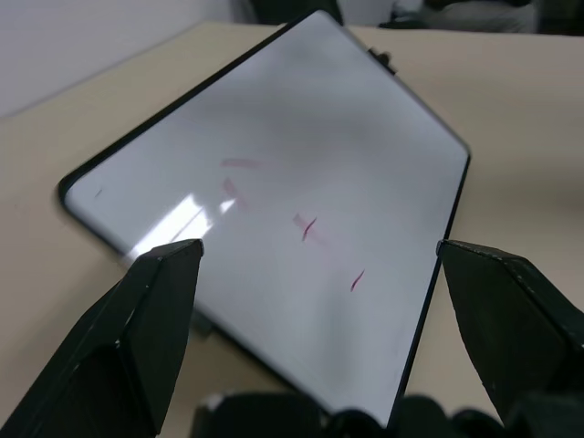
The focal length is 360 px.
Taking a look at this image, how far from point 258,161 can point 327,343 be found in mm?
111

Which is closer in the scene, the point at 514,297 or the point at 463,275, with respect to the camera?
the point at 514,297

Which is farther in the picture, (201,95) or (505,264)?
(201,95)

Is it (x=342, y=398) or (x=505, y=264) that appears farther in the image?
(x=342, y=398)

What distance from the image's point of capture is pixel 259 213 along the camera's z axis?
0.20 meters

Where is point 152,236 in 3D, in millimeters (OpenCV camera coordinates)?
(-65, 7, 168)

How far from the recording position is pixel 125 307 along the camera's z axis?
2.51 inches

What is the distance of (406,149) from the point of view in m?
0.30

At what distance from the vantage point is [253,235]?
7.61 inches

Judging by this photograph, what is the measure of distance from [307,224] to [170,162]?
8.4 cm

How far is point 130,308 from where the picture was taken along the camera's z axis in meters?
0.06

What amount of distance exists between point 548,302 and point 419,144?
0.885 feet

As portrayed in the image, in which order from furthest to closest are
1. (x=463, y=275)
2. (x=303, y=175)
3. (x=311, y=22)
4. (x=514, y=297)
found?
(x=311, y=22), (x=303, y=175), (x=463, y=275), (x=514, y=297)

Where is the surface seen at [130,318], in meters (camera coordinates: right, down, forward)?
(-0.028, 0.017, 0.062)

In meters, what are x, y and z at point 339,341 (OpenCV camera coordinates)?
(0.026, 0.064, 0.191)

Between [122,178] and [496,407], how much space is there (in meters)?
0.17

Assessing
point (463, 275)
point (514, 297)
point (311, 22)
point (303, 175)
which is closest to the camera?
point (514, 297)

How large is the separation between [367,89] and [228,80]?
13.5cm

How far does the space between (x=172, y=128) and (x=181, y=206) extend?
48 millimetres

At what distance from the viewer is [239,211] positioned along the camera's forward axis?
19.6cm

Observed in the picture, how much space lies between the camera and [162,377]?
0.07m

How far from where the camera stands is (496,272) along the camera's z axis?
7.6cm

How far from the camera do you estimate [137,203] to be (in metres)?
0.17
